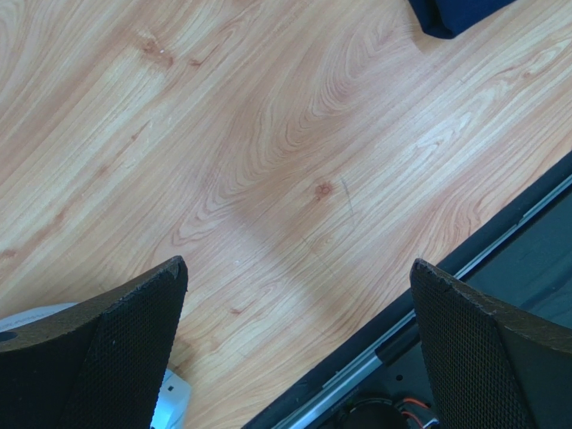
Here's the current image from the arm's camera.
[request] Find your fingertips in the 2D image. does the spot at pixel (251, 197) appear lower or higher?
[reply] higher
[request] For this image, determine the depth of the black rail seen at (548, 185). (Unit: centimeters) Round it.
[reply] 33
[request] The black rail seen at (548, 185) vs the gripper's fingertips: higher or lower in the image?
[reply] higher
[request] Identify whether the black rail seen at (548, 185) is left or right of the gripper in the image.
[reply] right
